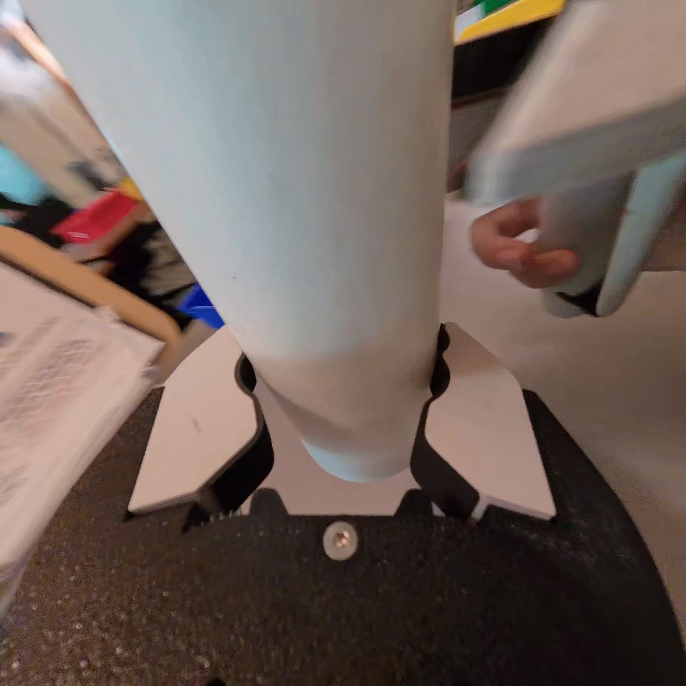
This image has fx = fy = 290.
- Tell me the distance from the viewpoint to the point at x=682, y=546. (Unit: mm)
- 157 millimetres
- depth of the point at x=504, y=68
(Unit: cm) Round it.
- 10 centimetres
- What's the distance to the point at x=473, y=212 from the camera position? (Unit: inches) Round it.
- 16 inches
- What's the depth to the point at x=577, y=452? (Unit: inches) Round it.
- 3 inches
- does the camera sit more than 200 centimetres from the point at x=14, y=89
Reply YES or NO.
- YES
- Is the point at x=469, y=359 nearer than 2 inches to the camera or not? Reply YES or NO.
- NO
